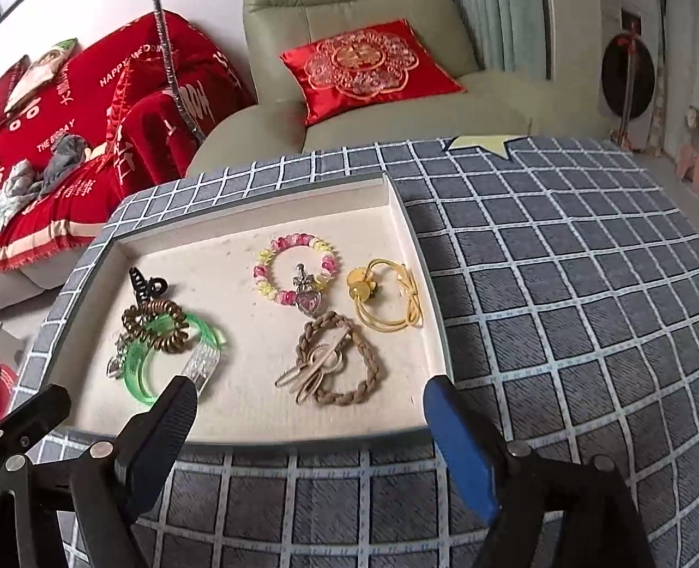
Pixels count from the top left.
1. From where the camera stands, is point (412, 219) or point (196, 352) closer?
In the comparison between point (412, 219) and point (196, 352), the closer to the camera is point (196, 352).
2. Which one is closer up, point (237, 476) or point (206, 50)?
Of point (237, 476) and point (206, 50), the lower depth value goes to point (237, 476).
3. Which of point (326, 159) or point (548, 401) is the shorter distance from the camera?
Comparing point (326, 159) with point (548, 401), the nearer to the camera is point (548, 401).
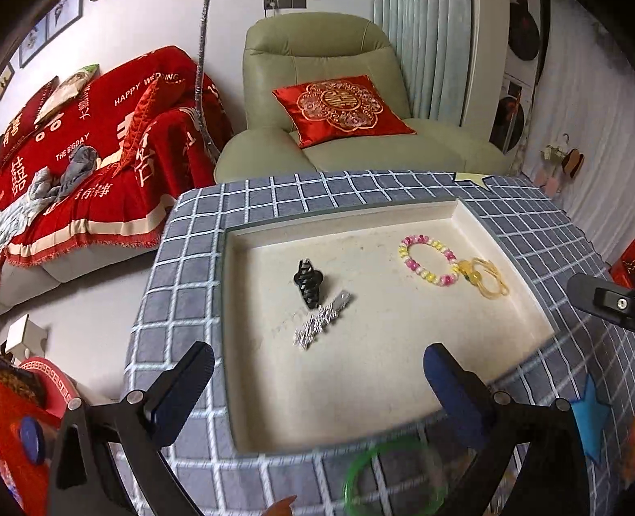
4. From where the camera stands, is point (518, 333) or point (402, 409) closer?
In the comparison between point (518, 333) and point (402, 409), the closer to the camera is point (402, 409).
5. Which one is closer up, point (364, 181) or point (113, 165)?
Of point (364, 181) and point (113, 165), the lower depth value goes to point (364, 181).
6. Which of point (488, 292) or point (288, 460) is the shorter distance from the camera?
Comparing point (488, 292) with point (288, 460), the nearer to the camera is point (288, 460).
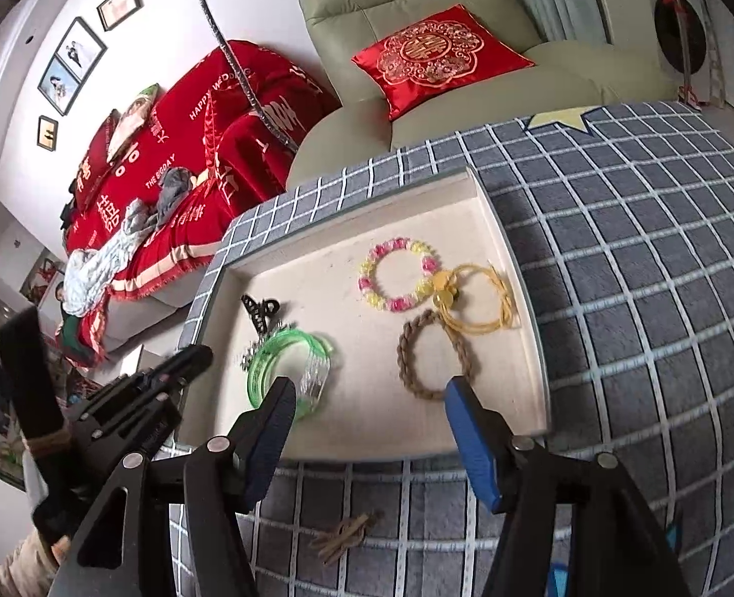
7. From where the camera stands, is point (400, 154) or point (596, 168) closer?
In the comparison between point (400, 154) and point (596, 168), the closer to the camera is point (596, 168).
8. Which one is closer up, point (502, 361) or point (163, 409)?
Of point (502, 361) and point (163, 409), the lower depth value goes to point (163, 409).
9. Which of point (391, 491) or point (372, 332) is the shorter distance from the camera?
Comparing point (391, 491) with point (372, 332), the nearer to the camera is point (391, 491).
